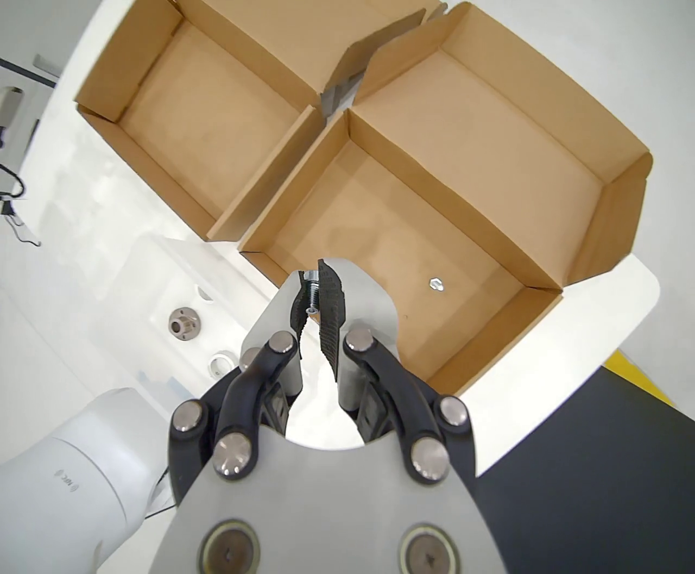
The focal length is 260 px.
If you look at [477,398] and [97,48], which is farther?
[97,48]

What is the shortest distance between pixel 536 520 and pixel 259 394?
3.718 feet

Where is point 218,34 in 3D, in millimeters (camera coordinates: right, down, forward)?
(-164, -348, 349)

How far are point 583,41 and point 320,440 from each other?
2.369ft

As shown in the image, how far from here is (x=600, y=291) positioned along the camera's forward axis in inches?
12.22

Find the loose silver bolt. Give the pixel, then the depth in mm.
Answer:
(435,282), 352 mm

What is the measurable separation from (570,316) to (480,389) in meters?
0.154

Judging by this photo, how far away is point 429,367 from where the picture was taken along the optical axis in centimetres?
36.9

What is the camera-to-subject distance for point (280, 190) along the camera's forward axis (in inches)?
12.42

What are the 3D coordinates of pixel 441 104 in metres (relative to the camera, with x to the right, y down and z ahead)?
(0.131, -0.213, 0.306)

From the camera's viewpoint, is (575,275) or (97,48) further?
(97,48)

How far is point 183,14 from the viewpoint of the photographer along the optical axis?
1.208 ft

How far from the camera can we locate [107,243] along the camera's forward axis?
17.44 inches

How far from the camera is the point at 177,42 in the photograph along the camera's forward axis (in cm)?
38.3

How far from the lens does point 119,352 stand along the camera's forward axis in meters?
0.375

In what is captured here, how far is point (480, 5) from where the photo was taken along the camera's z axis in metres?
0.339

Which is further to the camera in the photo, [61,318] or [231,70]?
[61,318]

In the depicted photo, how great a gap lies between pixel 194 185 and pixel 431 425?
1.484 feet
